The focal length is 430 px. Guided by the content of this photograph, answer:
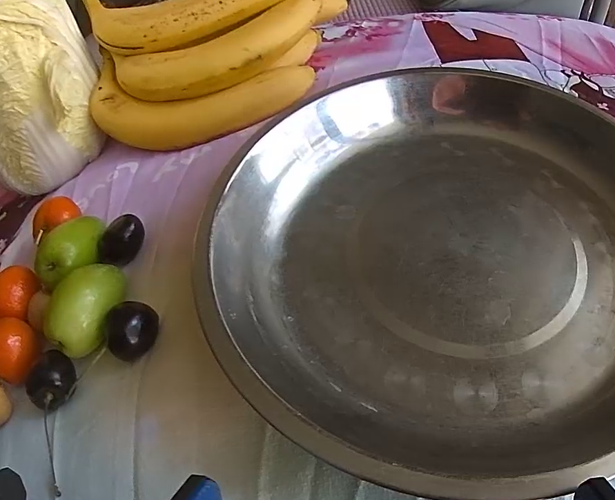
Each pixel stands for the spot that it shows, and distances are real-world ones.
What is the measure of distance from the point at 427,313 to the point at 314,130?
0.12 m

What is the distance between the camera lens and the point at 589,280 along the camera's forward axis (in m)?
0.16

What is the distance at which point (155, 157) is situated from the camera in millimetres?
297

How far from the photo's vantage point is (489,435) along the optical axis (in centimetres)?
13.0

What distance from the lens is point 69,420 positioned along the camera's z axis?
0.565ft

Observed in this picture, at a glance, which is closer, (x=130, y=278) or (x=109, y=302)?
(x=109, y=302)

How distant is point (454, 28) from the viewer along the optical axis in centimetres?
36.9

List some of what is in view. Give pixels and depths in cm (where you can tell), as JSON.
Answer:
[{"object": "napa cabbage", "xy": [25, 89]}, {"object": "steel bowl", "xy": [460, 282], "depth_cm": 17.8}]

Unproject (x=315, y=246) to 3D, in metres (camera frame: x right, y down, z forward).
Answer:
(0.004, -0.001, 0.205)

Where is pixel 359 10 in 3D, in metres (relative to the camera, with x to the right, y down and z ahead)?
(0.045, -0.294, 0.456)

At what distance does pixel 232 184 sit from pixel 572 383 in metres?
0.17

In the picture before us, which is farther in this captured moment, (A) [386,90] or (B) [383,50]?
(B) [383,50]

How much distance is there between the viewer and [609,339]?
0.14 meters

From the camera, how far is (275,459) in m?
0.14

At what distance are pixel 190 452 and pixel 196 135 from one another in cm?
21.6

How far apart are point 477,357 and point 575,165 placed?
139 mm

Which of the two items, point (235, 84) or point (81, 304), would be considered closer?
point (81, 304)

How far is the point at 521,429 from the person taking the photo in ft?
0.42
